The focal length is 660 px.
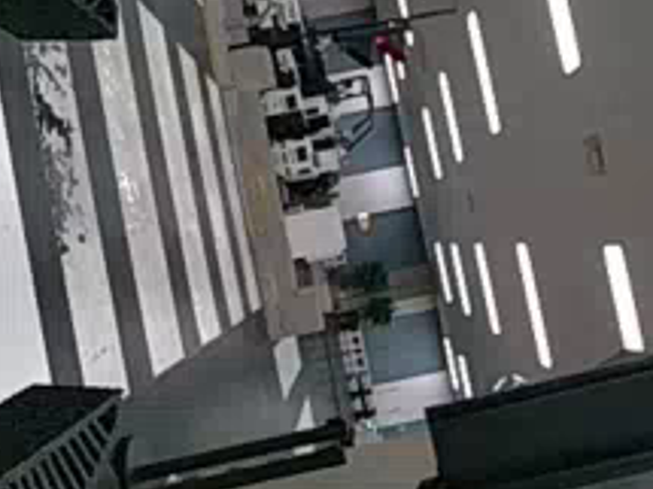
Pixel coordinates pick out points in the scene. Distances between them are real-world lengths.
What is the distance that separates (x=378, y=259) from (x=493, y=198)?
8.164 metres

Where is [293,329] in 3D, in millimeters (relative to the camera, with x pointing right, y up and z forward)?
(-332, -859, 6819)

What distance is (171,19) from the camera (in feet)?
16.630

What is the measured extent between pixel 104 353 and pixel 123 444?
14.50 inches

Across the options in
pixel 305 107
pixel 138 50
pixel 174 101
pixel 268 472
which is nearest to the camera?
pixel 268 472

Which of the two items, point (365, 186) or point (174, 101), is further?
point (365, 186)

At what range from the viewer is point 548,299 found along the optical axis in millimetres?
5974

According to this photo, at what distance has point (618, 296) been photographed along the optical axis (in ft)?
13.628

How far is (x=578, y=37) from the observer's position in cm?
402.7

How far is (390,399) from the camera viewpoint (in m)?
15.446

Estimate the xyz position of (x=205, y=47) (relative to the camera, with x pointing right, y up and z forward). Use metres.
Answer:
(-1.149, 1.881, 6.239)

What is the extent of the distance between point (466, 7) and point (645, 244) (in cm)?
390.6

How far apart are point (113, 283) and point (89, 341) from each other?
38.5 cm

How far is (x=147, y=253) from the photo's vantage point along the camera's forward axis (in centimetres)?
346.8

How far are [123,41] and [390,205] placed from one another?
12.039 metres

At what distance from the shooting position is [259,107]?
8237 millimetres

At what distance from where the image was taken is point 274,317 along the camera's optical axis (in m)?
6.841

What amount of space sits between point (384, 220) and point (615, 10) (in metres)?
12.036

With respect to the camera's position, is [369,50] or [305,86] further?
[305,86]

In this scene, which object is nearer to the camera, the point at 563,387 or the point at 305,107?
the point at 563,387

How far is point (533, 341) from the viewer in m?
6.774

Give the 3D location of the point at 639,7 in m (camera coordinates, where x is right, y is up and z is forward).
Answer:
(1.581, 1.199, 3.182)

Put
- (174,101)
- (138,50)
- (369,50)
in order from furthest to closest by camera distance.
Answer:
(369,50)
(174,101)
(138,50)
